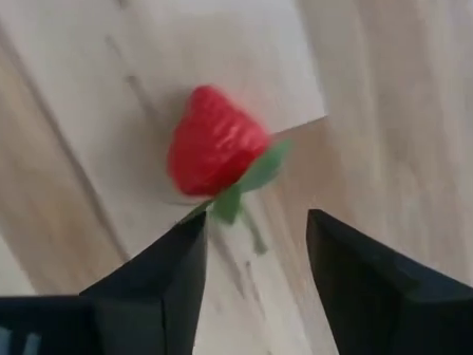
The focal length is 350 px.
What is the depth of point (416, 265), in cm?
7.1
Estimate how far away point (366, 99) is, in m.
0.117
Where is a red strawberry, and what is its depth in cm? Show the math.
Position in the image: (221, 139)
Endpoints: (175, 182), (239, 109)
Apparent size = sqrt((239 - 175)^2 + (182 - 109)^2) = 97 px
Actual size: about 3.1 cm
Distance = focal length * actual size / apparent size = 350 * 3.1 / 97 = 11.2 cm
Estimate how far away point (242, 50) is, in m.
0.113
